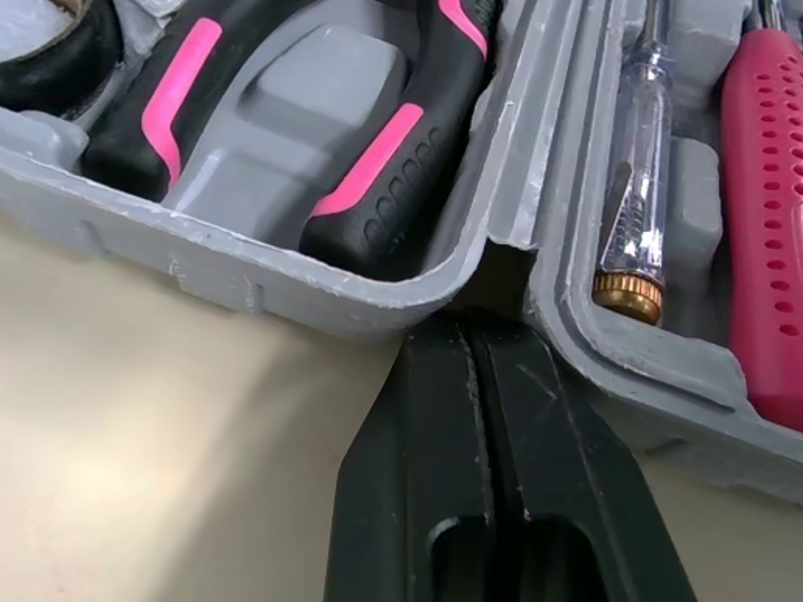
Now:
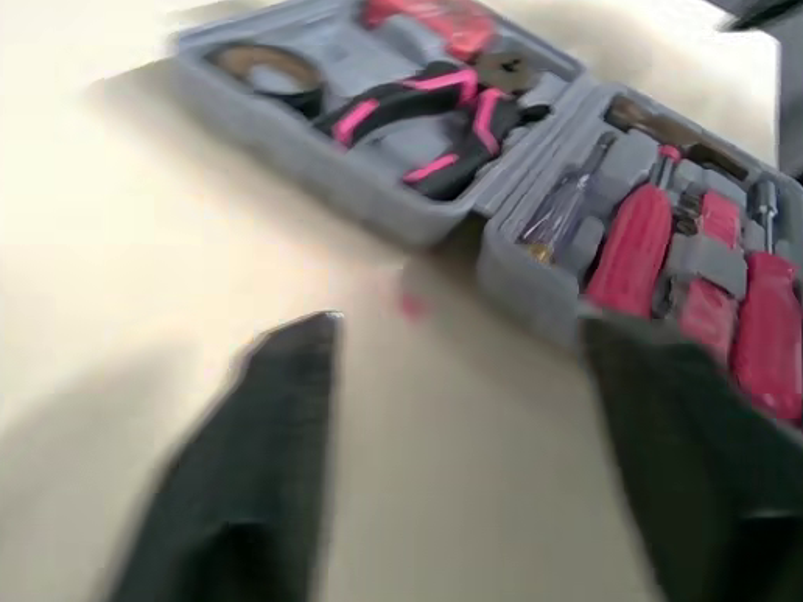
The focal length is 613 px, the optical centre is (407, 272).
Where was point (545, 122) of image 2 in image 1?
out of view
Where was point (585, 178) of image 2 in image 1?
[658, 53]
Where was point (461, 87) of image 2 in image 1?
out of view
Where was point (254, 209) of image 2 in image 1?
[22, 368]
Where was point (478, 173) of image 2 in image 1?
[473, 124]
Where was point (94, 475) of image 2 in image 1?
out of view
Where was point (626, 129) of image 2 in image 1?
out of view
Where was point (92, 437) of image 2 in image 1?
out of view
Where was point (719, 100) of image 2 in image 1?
out of view
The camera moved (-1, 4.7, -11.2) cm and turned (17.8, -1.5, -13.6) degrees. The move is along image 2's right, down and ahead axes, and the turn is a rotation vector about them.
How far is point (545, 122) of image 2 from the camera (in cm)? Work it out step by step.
Match in image 1: out of view, so can't triangulate
Depth by eye: about 26.3 cm
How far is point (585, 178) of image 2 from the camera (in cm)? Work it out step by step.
Match in image 1: (658, 53)
Lens distortion: small
Corrected for the turn = (658, 53) rotated by (-17.8, 1.5, 13.6) degrees = (686, 313)
Shift in y = 313 - 178 = 135 px
Pixels from centre = 313 - 272 = 41 px
Depth = (focal length * move down - pixels from centre * move ahead) / shift = (613 * 4.7 - 41 * (-11.2)) / 135 = (2881.1 - (-459.2)) / 135 = 3340.3 / 135 = 24.7 cm
